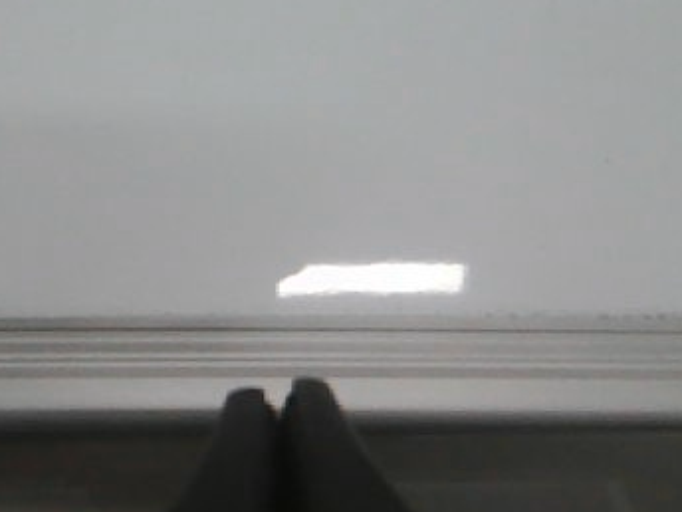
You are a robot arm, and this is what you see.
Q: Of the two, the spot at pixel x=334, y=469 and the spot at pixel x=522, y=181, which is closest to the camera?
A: The spot at pixel x=334, y=469.
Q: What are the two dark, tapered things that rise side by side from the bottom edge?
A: The gripper's fingers
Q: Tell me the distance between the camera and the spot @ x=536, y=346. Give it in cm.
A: 19.1 cm.
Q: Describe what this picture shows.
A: Two dark gripper fingers point towards a plain grey surface with a bright white elongated patch on it, above a pale ridged horizontal edge.
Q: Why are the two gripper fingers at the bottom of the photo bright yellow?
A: They aren't yellow; the gripper fingers are dark, nearly black.
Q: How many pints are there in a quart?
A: Two pints
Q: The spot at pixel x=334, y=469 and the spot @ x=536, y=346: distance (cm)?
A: 10.6 cm.
